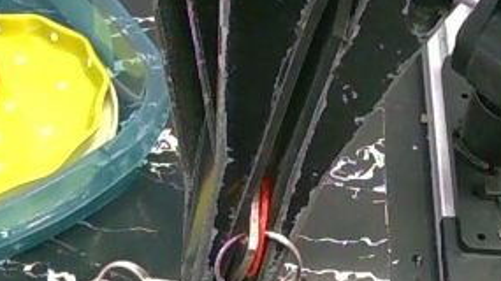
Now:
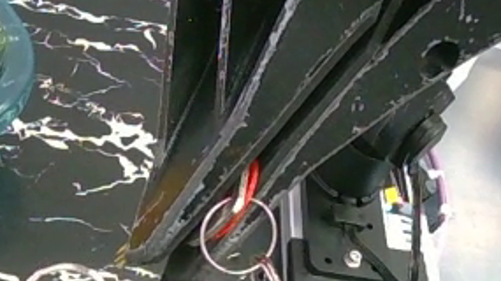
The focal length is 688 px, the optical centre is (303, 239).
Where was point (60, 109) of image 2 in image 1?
hidden
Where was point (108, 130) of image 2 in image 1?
hidden
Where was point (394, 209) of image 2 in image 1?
out of view
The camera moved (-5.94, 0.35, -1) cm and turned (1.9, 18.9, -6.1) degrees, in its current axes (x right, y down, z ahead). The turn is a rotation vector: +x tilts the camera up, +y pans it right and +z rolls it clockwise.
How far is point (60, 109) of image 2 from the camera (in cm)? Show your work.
In image 1: hidden, so can't triangulate
Depth by eye ≈ 52.4 cm
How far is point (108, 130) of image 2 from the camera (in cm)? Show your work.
In image 1: hidden, so can't triangulate
Depth by eye ≈ 53.0 cm
